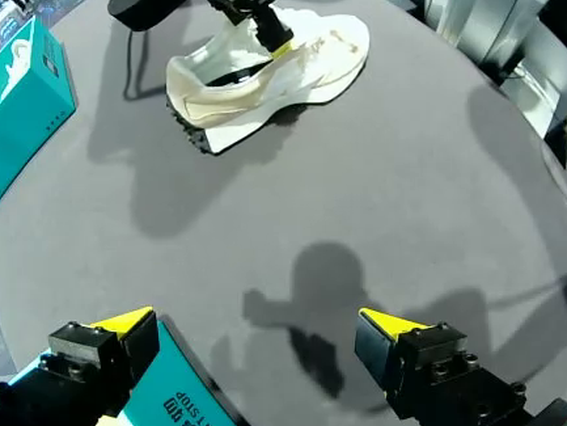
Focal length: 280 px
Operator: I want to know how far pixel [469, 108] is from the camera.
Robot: around 32.5 centimetres
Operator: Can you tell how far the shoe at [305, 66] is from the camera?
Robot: around 28.6 centimetres
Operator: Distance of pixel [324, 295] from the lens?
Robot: around 27.5 centimetres
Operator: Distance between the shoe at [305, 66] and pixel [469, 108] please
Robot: around 25.6 centimetres
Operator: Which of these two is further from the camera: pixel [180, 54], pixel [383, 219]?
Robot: pixel [180, 54]
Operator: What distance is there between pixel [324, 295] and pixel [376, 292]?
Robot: around 5.6 centimetres
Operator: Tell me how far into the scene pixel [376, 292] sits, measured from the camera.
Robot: around 27.2 centimetres
